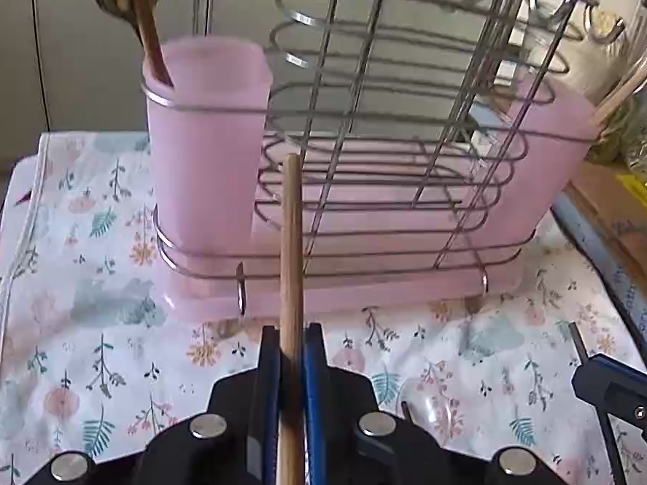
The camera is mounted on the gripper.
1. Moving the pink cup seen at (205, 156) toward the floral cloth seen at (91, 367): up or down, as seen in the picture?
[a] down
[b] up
[a]
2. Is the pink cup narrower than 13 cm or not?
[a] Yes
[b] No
[a]
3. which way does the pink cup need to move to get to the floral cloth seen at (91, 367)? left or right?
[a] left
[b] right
[a]
